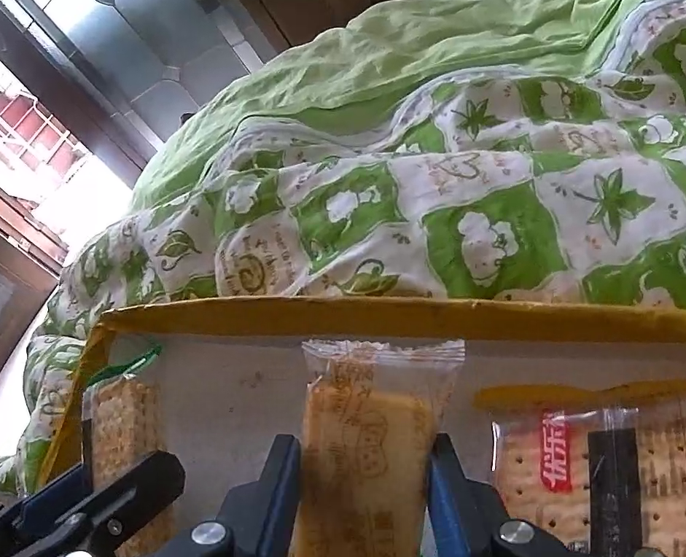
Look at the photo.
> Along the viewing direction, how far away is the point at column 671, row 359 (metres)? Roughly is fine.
0.11 m.
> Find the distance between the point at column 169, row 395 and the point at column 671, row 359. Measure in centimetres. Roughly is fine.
21 cm.
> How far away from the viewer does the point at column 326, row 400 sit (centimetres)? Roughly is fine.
11 cm.
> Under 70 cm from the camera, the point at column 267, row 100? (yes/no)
Yes.
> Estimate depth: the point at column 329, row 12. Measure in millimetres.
758 mm.
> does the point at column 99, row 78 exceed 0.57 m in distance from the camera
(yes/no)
Yes.
